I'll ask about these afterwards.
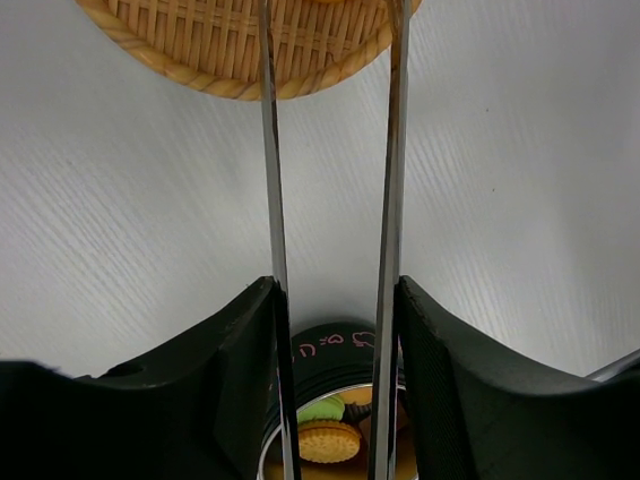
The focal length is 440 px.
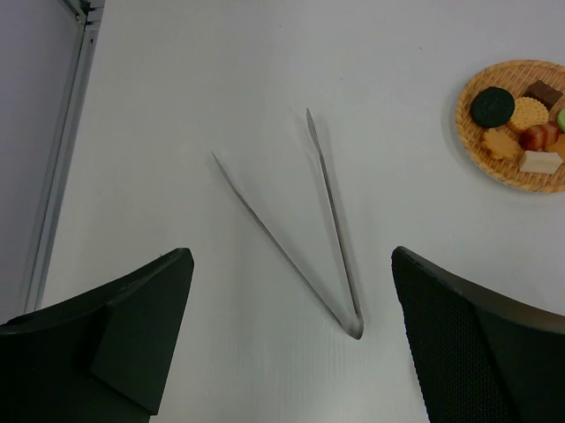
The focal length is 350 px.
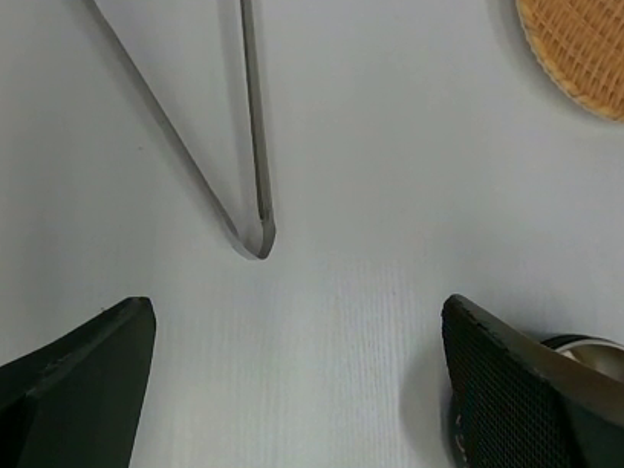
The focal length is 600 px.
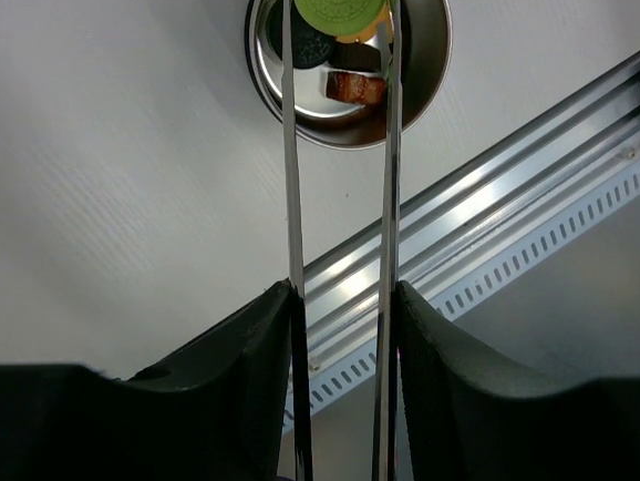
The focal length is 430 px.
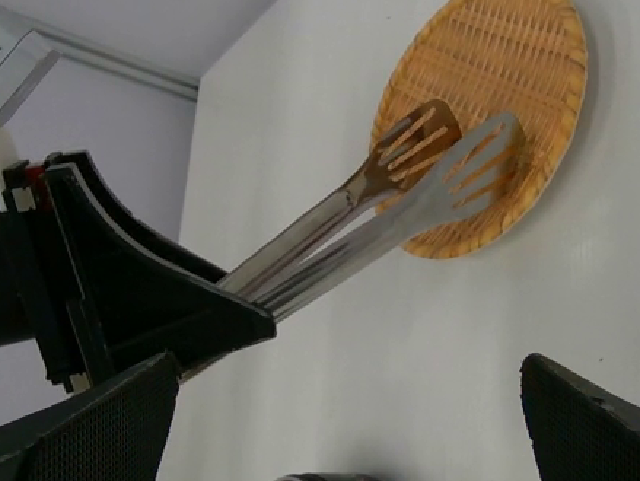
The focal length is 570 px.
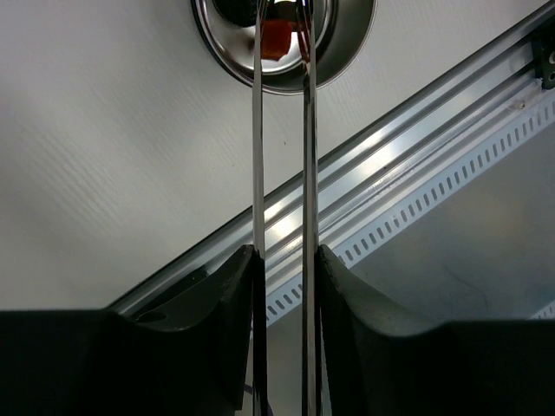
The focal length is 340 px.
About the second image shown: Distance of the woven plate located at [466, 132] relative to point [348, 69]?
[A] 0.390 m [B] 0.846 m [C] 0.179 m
[C] 0.179 m
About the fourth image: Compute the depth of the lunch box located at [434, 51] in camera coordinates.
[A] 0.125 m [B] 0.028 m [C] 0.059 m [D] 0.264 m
[D] 0.264 m
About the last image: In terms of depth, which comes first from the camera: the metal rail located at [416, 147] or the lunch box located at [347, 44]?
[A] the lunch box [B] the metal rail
[A] the lunch box
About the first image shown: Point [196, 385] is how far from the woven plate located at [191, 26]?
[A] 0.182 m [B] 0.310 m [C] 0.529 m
[A] 0.182 m
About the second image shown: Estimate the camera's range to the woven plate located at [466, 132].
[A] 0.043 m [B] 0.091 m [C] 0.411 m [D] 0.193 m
[C] 0.411 m
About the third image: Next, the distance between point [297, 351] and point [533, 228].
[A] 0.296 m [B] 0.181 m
[B] 0.181 m
